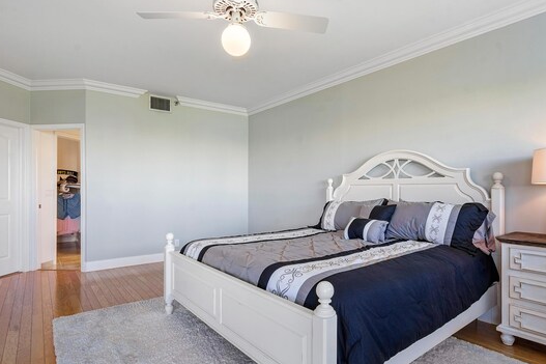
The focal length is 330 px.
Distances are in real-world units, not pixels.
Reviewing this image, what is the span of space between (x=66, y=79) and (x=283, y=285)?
4.40 meters

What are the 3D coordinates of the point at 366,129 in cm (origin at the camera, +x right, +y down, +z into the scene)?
(114, -64, 392)

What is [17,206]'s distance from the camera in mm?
4643

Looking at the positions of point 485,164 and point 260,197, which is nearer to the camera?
point 485,164

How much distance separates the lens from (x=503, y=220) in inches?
104

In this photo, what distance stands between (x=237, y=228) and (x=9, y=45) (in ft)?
13.0

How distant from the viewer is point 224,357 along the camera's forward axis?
2293 mm

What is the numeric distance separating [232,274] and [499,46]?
9.61 ft

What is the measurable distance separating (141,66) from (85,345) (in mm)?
3037

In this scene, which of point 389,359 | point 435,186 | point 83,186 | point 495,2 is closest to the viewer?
point 389,359

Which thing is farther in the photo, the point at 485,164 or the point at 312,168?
the point at 312,168

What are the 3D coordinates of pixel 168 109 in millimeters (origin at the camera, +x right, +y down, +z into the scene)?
(-1649, -1153, 5294)

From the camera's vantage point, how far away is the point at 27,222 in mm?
4748

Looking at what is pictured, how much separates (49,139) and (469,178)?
5612mm

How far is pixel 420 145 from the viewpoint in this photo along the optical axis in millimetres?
3338

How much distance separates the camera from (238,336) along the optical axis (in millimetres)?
2094

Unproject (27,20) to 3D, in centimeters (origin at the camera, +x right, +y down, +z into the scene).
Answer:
(-215, -142, 298)

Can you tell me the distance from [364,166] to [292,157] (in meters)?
1.46

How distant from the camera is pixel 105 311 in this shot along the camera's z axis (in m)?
3.17

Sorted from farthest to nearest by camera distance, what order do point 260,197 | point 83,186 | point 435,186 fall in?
point 260,197 → point 83,186 → point 435,186

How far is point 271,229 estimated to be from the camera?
549 centimetres

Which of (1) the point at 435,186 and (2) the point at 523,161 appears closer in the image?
(2) the point at 523,161

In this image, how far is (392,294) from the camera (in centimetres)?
171
